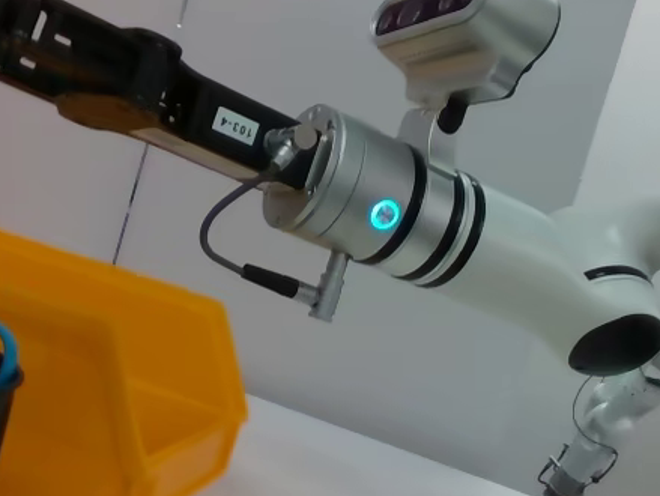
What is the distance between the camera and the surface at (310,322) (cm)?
The depth is 83.5cm.
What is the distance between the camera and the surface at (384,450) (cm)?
The depth is 77.7cm.
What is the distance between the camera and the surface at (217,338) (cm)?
The depth is 54.7cm.
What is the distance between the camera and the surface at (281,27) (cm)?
The depth is 83.2cm.
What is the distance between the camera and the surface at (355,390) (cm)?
The depth is 82.9cm.
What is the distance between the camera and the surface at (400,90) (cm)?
The depth is 81.6cm.
